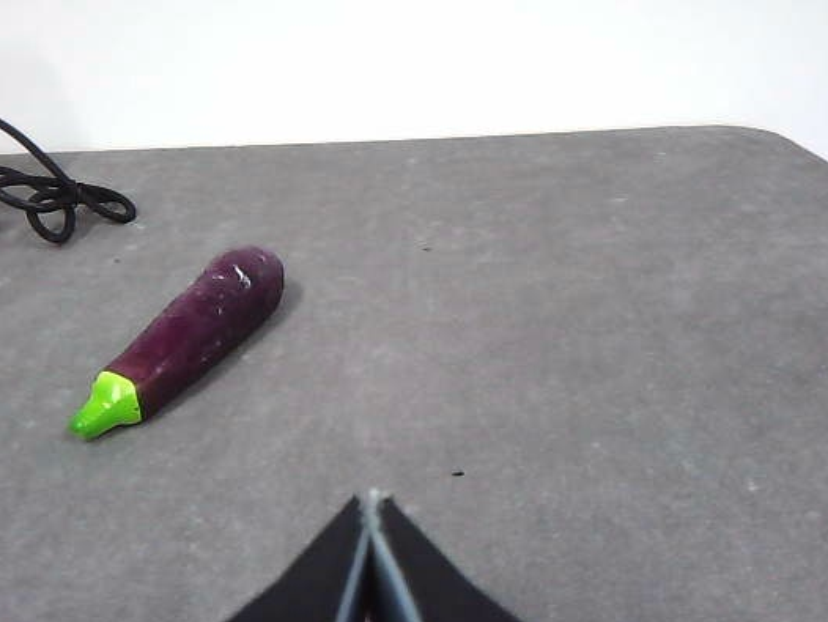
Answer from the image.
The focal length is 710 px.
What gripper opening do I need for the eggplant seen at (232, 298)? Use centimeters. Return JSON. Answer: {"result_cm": 3.7}
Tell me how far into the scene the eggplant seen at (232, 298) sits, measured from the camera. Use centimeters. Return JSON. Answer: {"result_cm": 38.8}
